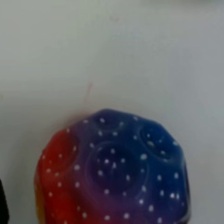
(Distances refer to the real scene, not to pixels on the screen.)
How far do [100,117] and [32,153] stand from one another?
2.12 inches

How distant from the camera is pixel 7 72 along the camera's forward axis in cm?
14.0

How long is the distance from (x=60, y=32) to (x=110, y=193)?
81 mm

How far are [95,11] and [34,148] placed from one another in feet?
0.251

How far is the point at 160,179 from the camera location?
10.2 cm

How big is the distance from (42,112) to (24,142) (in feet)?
0.062

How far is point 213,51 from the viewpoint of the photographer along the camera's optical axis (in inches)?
5.67

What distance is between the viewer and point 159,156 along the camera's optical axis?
0.109 metres

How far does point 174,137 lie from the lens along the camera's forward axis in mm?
154

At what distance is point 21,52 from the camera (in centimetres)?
13.8

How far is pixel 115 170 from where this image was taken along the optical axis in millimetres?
101

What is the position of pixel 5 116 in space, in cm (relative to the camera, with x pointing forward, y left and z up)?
(14.4, 5.4, -0.2)

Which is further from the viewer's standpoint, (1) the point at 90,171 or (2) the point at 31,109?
(2) the point at 31,109

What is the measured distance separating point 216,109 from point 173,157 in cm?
5.3

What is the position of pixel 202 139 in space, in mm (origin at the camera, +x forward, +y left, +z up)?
(155, -49, -15)

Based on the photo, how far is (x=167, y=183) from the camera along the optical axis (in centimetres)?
10.2

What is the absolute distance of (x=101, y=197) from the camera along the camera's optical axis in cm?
9.7

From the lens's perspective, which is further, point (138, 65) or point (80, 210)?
point (138, 65)

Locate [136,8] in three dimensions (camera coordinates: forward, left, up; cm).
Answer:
(13.7, -1.2, 5.0)

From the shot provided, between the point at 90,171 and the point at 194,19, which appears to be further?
the point at 194,19

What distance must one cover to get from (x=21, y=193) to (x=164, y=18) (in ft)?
0.386
